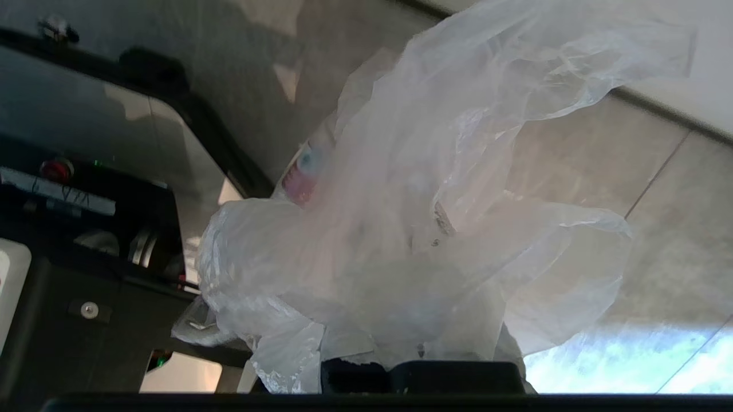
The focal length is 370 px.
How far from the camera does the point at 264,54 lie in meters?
0.60

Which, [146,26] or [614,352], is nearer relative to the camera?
[146,26]

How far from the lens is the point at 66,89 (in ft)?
1.31

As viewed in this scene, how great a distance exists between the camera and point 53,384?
0.957 feet

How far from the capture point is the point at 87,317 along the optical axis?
0.957 feet

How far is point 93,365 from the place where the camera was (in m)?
0.30

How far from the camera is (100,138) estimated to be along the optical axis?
1.406 feet

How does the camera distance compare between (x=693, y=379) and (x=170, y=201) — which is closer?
(x=170, y=201)

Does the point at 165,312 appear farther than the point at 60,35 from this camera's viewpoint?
No

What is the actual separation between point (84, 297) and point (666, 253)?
3.094ft

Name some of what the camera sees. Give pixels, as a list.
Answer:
- trash bag (413, 229)

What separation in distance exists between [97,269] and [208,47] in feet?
1.43

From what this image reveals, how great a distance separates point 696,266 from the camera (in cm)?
75.2

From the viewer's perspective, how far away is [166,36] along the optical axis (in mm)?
594

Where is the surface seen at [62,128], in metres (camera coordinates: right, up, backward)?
(-0.348, 0.091, -0.423)

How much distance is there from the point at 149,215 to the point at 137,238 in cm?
3.3

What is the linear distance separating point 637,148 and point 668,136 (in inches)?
2.13

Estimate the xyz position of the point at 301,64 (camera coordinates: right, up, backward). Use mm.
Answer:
(-107, 236, -610)
